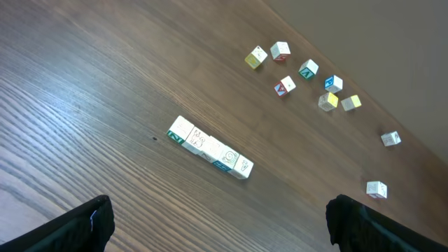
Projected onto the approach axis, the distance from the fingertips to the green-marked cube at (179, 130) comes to 24 centimeters.
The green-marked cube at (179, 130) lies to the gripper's left.
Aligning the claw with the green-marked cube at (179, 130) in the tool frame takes 7 centimeters to the left and 9 centimeters down.
